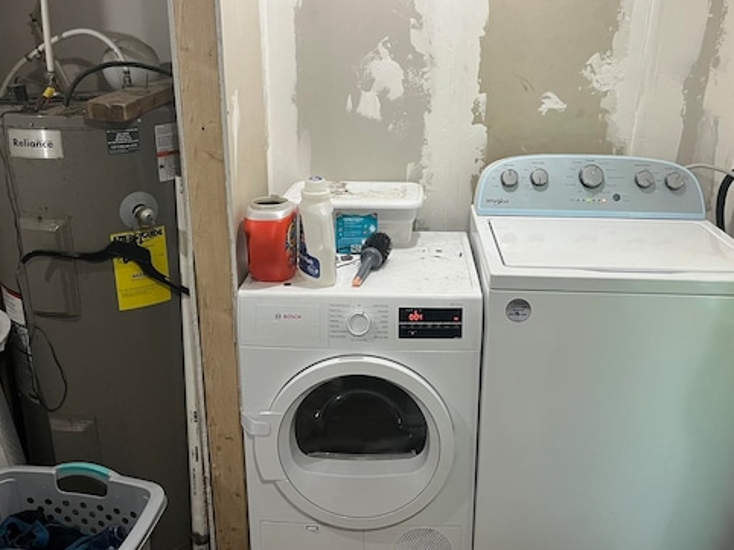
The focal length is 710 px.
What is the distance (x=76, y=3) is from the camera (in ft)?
6.67

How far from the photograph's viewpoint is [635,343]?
1596mm

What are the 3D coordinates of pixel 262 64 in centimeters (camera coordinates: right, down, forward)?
(-30, -60, 204)

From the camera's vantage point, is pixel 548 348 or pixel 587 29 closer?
pixel 548 348

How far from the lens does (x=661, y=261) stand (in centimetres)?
164

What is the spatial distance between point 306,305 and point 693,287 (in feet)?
2.85

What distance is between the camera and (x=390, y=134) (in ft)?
7.04

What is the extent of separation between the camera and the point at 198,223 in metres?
1.69

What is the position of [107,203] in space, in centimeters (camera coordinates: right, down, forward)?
(-59, -16, 165)

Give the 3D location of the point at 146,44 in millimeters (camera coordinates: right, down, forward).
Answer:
(-624, -653, 2025)

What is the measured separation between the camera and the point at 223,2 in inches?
61.3

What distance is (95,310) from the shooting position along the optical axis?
1731 mm

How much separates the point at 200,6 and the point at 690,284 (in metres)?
1.23

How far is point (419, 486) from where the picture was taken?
178 centimetres

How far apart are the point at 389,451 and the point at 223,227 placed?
73cm

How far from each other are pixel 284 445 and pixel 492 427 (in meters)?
0.52

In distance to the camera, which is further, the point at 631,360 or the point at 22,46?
the point at 22,46

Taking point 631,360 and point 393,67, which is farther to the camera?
point 393,67

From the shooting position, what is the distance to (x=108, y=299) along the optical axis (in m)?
1.73

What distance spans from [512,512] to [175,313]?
0.98m

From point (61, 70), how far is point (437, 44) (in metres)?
1.08
